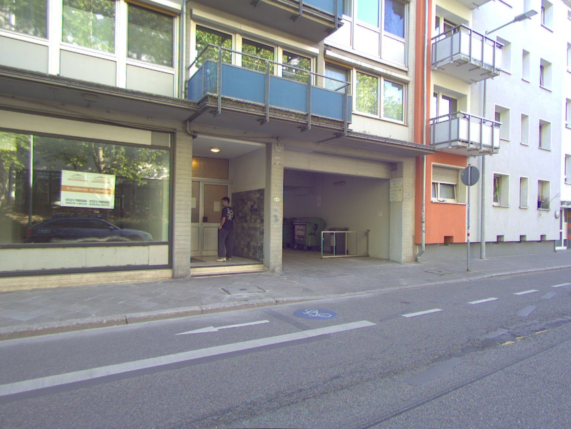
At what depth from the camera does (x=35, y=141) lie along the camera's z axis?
24.2ft

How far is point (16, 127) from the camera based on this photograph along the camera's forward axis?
6.53m

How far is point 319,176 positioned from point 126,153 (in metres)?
9.30

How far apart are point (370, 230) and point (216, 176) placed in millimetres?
6242

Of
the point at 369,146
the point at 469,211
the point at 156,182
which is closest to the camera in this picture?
the point at 156,182

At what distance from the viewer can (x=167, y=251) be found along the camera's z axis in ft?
26.6

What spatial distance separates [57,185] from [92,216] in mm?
14096

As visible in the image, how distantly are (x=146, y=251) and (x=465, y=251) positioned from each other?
40.3ft

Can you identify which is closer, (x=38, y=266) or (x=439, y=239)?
(x=38, y=266)

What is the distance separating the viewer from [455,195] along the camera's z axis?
14.2 meters

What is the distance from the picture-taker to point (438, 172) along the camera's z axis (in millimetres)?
13695

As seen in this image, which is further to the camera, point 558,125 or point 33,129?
point 558,125

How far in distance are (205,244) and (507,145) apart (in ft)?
44.7

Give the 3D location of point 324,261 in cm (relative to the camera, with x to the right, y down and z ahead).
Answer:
(123, 142, 1113)

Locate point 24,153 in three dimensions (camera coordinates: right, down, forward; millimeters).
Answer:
(-8754, -1946, 11407)

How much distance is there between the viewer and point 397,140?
1072cm

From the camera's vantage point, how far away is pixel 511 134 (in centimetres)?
1596

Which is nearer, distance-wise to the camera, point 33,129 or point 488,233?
point 33,129

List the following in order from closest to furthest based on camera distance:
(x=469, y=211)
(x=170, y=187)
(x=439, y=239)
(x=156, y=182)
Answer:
(x=170, y=187) → (x=156, y=182) → (x=439, y=239) → (x=469, y=211)

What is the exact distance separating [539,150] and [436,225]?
8501mm

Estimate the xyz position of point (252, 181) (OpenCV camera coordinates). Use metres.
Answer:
(-0.96, -0.91, 10.16)

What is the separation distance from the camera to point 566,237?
775 inches

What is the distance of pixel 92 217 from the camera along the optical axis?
1938cm
